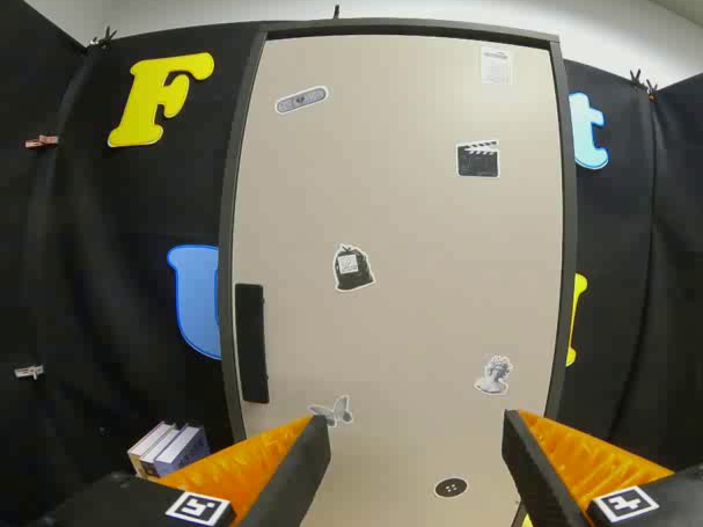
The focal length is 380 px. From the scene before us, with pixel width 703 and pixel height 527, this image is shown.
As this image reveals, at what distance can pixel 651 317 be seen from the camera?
87.7cm

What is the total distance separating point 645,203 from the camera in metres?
0.897

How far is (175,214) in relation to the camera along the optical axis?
0.848m

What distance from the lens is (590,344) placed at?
0.923 meters

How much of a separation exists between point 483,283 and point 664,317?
90.4cm

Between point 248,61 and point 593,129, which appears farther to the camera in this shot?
point 593,129

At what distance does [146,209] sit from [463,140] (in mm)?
787

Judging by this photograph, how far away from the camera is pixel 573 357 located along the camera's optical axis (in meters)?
0.928

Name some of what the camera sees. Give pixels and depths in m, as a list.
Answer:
- tall beige shoe cabinet [396, 288]: 0.395 m
- dark vertical handle [251, 342]: 0.408 m

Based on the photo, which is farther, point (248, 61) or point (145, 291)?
point (145, 291)

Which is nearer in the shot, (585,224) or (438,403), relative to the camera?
(438,403)

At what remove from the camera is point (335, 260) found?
15.83 inches

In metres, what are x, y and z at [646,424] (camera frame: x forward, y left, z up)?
(0.807, -0.880, -0.593)

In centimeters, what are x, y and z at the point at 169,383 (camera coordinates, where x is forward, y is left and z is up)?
(86.4, 48.4, -35.1)

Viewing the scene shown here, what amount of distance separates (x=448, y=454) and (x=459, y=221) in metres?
0.315

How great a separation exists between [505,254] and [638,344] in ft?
3.130

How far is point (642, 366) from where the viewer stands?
88.1 centimetres

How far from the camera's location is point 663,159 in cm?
84.8
